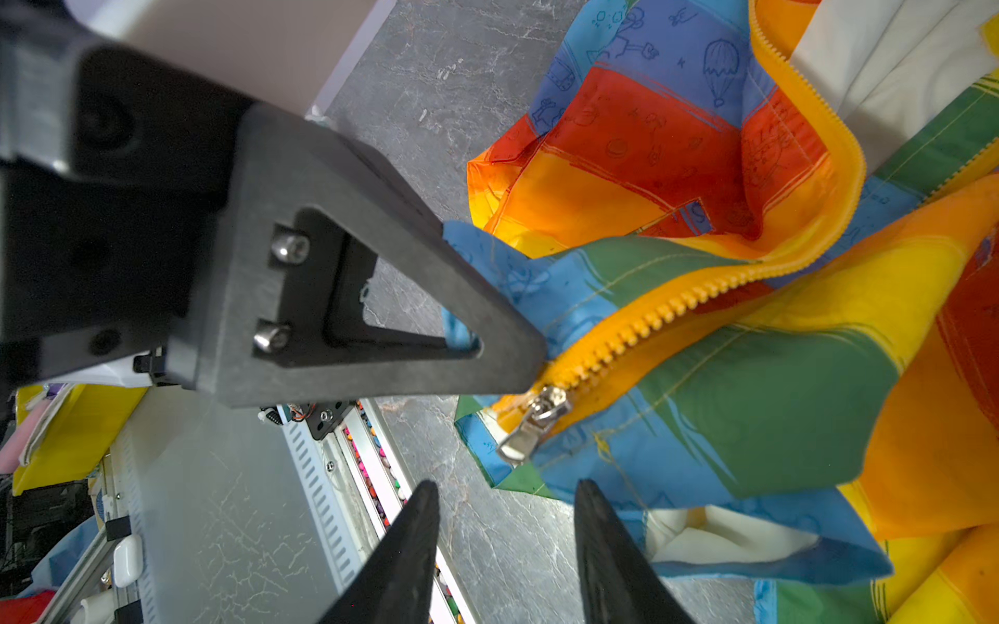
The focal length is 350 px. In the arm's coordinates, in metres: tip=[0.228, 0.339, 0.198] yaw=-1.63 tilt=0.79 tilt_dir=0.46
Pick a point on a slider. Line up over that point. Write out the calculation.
Slider: at (545, 407)
Going straight down, the gripper lands at: (613, 423)
Gap right in the picture ~ 0.015 m, ignoring height (the point only appears left of the landing spot because of the viewpoint)
Gap up in the picture ~ 0.023 m
Picture right, in the arm's axes = (cos(yaw), sin(yaw)) = (cos(-1.63), sin(-1.63)) = (-0.059, -0.998)
Picture up, in the arm's axes = (-sin(yaw), cos(yaw)) = (0.998, -0.059)
Move = gap right * picture right + gap up * picture up = 0.015 * (-0.059, -0.998) + 0.023 * (0.998, -0.059) = (0.022, -0.016) m
Target = tip + move = (0.228, 0.339) + (0.022, -0.016) = (0.250, 0.323) m
Distance to move = sqrt(0.022**2 + (-0.016)**2) = 0.027 m
Lined up already (within 0.02 m)? 0.027 >= 0.02, so no
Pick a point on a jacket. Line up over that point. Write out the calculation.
Jacket: at (783, 389)
Going straight down, the gripper lands at: (613, 423)
Gap right in the picture ~ 0.071 m
Gap up in the picture ~ 0.027 m
Picture right, in the arm's axes = (cos(yaw), sin(yaw)) = (cos(-1.63), sin(-1.63)) = (-0.059, -0.998)
Picture up, in the arm's axes = (-sin(yaw), cos(yaw)) = (0.998, -0.059)
Move = gap right * picture right + gap up * picture up = 0.071 * (-0.059, -0.998) + 0.027 * (0.998, -0.059) = (0.023, -0.072) m
Target = tip + move = (0.228, 0.339) + (0.023, -0.072) = (0.251, 0.267) m
Distance to move = sqrt(0.023**2 + (-0.072)**2) = 0.076 m
Lined up already (within 0.02 m)? 0.076 >= 0.02, so no
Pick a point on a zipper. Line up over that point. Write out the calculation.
Zipper: at (675, 308)
Going straight down, the gripper lands at: (613, 423)
Gap right in the picture ~ 0.046 m
Gap up in the picture ~ 0.045 m
Picture right, in the arm's axes = (cos(yaw), sin(yaw)) = (cos(-1.63), sin(-1.63)) = (-0.059, -0.998)
Picture up, in the arm's axes = (-sin(yaw), cos(yaw)) = (0.998, -0.059)
Move = gap right * picture right + gap up * picture up = 0.046 * (-0.059, -0.998) + 0.045 * (0.998, -0.059) = (0.042, -0.049) m
Target = tip + move = (0.228, 0.339) + (0.042, -0.049) = (0.270, 0.290) m
Distance to move = sqrt(0.042**2 + (-0.049)**2) = 0.065 m
Lined up already (within 0.02 m)? 0.065 >= 0.02, so no
